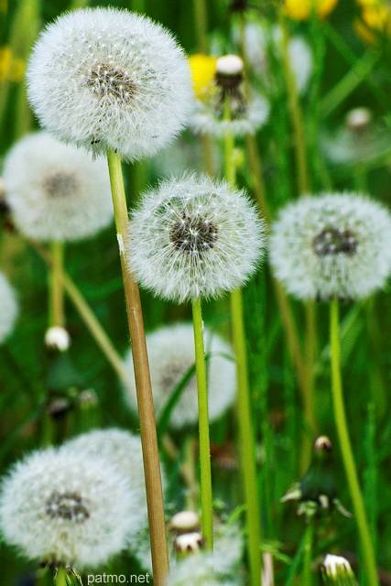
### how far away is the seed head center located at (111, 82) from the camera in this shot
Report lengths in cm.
Around 31.3 centimetres.

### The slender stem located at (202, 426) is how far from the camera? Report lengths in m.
Around 0.304 metres.

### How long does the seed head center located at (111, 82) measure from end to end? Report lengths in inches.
Around 0.6 inches.

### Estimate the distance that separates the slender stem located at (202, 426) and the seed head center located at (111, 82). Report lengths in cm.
Around 10.7 centimetres.

